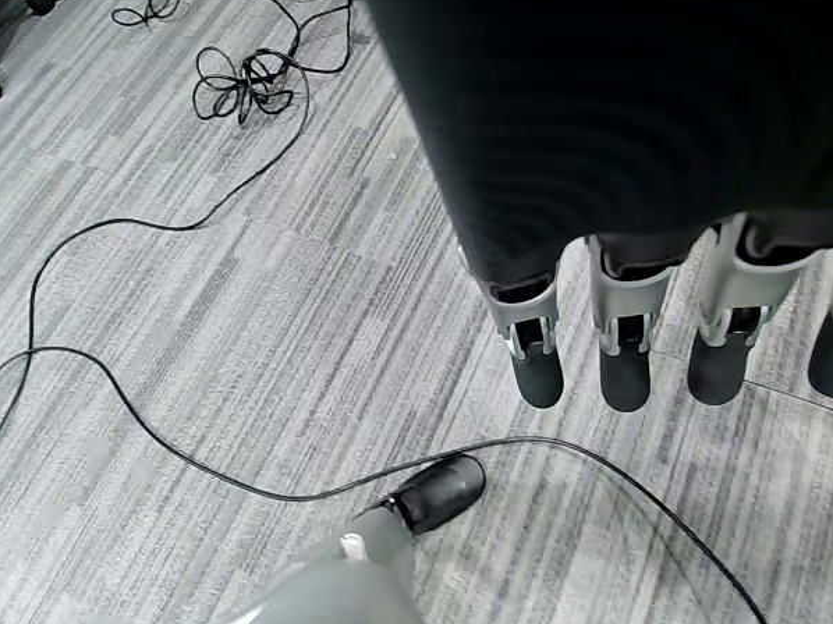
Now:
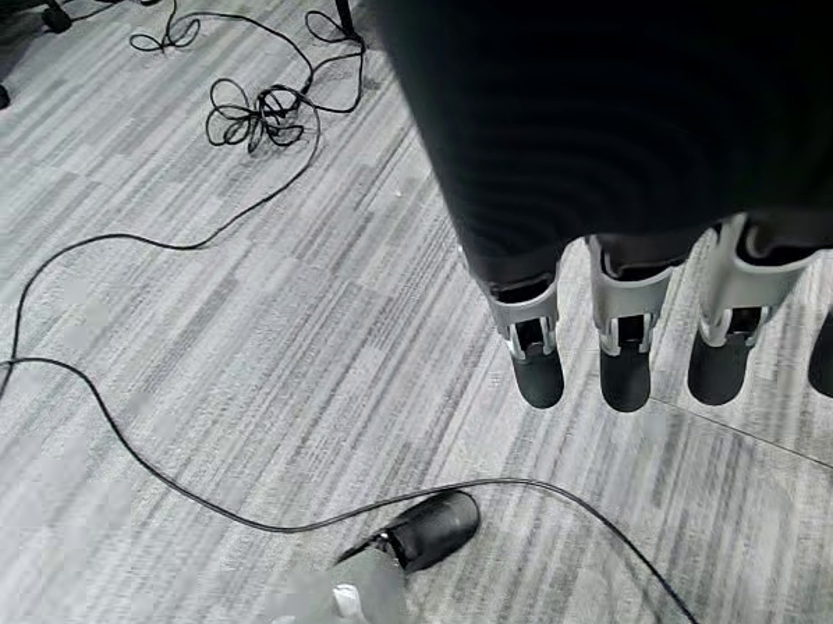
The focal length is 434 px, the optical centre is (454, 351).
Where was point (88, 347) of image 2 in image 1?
[100, 333]
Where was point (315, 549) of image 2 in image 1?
[328, 515]
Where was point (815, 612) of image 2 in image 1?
[824, 559]
